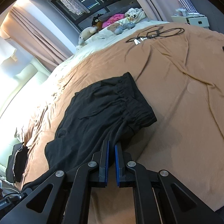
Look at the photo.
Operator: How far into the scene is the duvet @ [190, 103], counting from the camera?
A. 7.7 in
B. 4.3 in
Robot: A. 7.7 in
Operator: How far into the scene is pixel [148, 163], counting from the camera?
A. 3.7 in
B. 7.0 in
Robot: B. 7.0 in
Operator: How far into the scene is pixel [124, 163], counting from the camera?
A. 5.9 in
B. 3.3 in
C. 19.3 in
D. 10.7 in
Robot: B. 3.3 in
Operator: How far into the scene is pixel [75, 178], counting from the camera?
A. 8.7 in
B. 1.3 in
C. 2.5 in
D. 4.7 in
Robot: C. 2.5 in
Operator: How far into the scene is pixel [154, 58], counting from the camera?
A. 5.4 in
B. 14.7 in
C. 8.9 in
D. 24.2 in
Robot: B. 14.7 in
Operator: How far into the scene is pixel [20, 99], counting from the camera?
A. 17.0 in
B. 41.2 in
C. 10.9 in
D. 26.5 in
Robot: B. 41.2 in
